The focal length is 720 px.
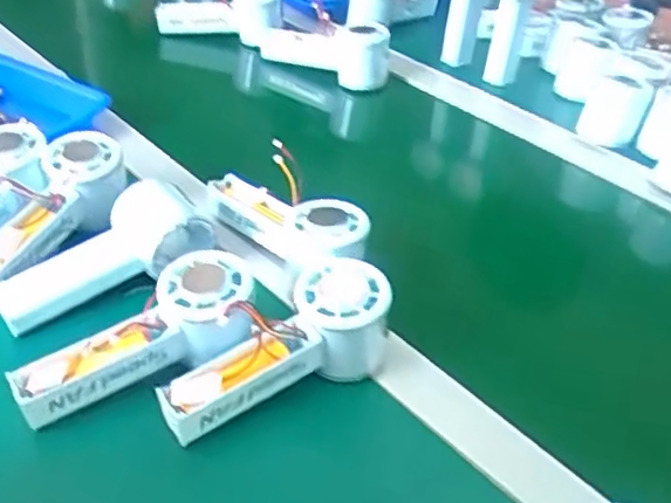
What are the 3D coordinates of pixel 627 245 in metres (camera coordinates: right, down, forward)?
(0.290, -0.006, 0.734)

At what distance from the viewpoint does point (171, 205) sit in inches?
20.39

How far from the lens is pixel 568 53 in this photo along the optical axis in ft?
2.763

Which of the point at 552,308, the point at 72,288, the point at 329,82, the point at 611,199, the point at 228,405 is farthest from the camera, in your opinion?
the point at 552,308

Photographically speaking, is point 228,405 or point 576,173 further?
point 576,173

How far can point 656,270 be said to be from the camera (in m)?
0.731

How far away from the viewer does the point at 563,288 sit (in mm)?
927

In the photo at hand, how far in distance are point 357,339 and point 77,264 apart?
21.1cm

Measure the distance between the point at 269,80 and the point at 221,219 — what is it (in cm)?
35.5

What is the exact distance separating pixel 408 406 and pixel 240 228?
19.4 cm

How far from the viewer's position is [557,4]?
887 mm

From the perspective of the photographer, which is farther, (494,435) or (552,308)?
(552,308)

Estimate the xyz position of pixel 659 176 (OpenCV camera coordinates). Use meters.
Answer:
(0.310, -0.072, 0.706)

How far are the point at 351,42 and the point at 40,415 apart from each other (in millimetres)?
544

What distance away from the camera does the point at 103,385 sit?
0.422m

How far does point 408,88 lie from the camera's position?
33.58 inches

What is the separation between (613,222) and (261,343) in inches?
17.26

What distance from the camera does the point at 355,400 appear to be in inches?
17.96

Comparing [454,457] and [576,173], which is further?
[576,173]

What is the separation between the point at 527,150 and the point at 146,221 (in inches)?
17.02

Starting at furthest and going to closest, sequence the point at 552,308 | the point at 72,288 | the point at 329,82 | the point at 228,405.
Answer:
the point at 552,308
the point at 329,82
the point at 72,288
the point at 228,405

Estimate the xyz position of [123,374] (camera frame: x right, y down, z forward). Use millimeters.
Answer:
(-126, 73, 426)

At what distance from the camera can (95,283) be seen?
0.503m
